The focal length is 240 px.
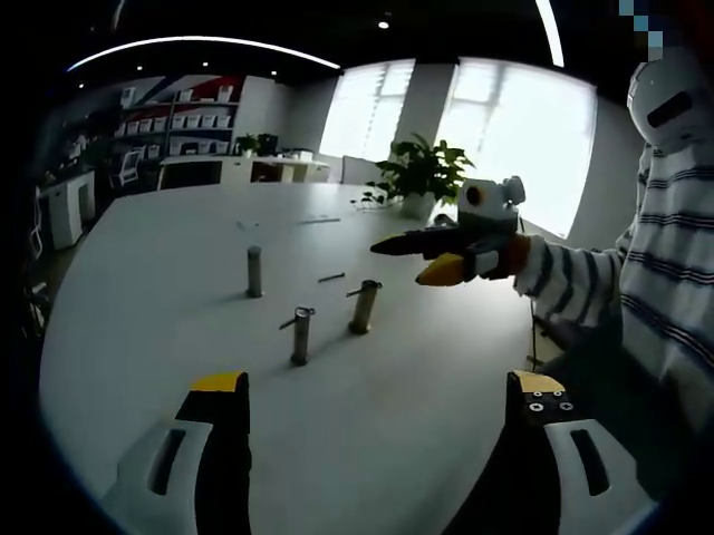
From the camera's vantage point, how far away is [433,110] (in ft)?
7.600

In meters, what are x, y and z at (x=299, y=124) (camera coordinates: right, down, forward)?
(-1.598, -3.198, 4.176)

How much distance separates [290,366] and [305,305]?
0.335 ft

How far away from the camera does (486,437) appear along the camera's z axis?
0.173 metres

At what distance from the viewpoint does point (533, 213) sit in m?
1.967

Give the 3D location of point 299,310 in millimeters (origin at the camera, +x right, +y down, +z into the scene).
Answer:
(-63, 32, 192)

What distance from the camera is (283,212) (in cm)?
63.2

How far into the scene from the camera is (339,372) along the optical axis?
0.218m

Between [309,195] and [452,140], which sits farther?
[452,140]

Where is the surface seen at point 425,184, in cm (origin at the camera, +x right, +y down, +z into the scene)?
(19.2, -33.1, 82.6)

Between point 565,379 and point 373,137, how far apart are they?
12.002ft

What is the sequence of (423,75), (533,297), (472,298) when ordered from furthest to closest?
(423,75) → (472,298) → (533,297)

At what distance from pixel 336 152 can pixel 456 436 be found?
4230 millimetres

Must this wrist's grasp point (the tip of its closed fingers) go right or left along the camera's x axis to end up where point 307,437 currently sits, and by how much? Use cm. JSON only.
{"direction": "left", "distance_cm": 5.6}

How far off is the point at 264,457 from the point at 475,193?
0.338 metres

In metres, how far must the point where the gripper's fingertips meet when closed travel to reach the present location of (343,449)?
0.091

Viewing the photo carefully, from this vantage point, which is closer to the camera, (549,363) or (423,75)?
(549,363)

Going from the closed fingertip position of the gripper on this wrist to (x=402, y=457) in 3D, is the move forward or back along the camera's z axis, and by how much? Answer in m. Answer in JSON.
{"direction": "forward", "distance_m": 0.034}

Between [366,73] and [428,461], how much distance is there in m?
4.489

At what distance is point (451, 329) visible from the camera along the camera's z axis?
1.076 feet

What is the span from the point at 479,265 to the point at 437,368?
4.99 inches

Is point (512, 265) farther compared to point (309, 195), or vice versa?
point (309, 195)

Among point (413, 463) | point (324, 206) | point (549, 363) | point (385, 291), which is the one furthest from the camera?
point (324, 206)

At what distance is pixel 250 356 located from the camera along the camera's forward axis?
0.663 feet

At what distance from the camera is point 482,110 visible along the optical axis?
202.0 cm

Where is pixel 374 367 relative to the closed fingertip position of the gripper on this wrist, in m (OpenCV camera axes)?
(-0.003, 0.041, 0.121)

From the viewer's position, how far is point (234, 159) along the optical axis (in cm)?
217.3
